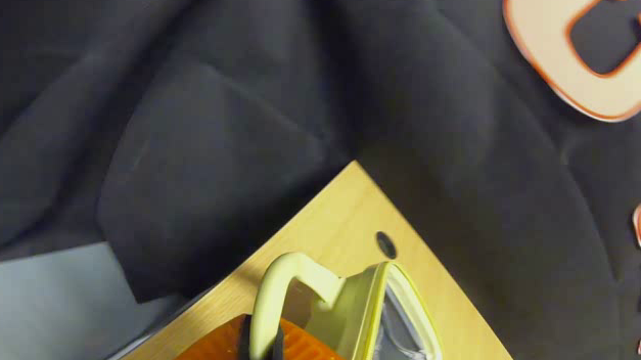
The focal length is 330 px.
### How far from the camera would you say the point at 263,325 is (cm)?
11.8 cm

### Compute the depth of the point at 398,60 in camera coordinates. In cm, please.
52.8 cm

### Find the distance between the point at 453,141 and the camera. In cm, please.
55.5 cm

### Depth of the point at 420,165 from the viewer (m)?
0.598 m

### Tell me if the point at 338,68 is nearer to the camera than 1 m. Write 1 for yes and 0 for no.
1

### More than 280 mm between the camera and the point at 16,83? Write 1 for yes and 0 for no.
1

